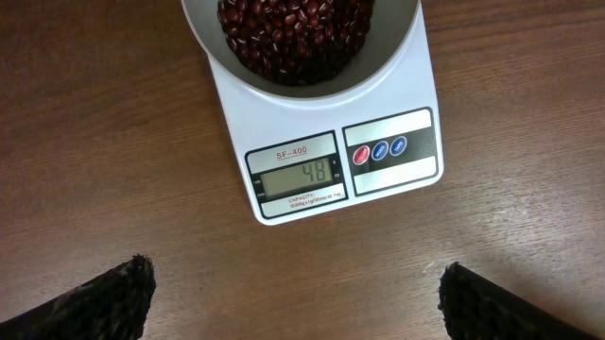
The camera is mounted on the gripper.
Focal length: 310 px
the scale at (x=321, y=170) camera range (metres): 0.231
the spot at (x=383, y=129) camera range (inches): 8.9
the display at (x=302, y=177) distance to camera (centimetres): 23.1
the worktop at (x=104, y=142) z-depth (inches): 9.3
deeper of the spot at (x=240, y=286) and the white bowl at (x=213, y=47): spot at (x=240, y=286)
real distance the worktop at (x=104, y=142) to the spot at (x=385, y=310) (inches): 10.8
